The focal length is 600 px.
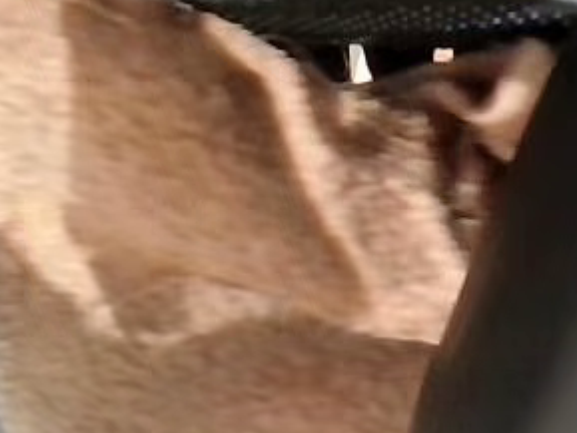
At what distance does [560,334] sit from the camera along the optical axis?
5.8 cm

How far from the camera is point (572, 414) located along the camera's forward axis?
0.058 m

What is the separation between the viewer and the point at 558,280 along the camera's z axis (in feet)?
0.189

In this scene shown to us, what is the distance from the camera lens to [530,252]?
61mm

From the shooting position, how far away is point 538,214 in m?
0.060

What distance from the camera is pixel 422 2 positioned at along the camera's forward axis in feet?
0.209

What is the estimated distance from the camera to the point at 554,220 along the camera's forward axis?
58 mm

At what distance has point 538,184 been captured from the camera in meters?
0.061

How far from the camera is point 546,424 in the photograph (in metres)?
0.061
